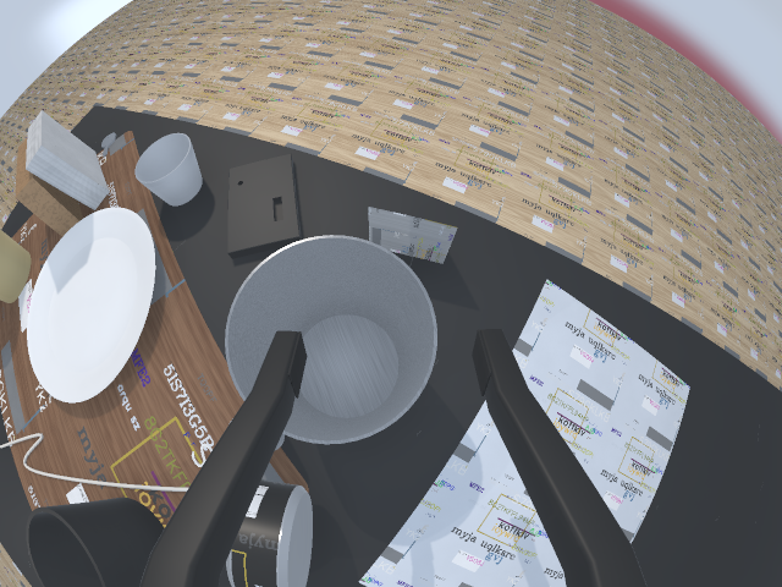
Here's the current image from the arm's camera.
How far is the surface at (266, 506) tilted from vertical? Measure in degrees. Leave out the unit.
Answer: 37
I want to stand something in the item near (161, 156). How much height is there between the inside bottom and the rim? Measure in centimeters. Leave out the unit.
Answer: 4.9
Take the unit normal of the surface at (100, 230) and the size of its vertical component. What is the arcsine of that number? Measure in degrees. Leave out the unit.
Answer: 67
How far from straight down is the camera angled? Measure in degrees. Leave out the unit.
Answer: 21
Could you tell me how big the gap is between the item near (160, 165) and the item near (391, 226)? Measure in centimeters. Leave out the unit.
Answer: 18.5
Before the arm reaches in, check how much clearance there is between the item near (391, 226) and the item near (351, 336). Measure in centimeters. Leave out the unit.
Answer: 5.5
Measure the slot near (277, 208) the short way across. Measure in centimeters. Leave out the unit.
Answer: 0.8
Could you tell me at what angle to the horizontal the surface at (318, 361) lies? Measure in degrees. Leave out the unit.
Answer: 0
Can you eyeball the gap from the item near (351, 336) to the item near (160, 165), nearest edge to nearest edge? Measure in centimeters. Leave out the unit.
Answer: 18.0
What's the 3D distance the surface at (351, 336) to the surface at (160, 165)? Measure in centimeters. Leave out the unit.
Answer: 27.6
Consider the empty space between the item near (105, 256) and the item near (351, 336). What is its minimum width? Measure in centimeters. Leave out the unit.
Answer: 13.5
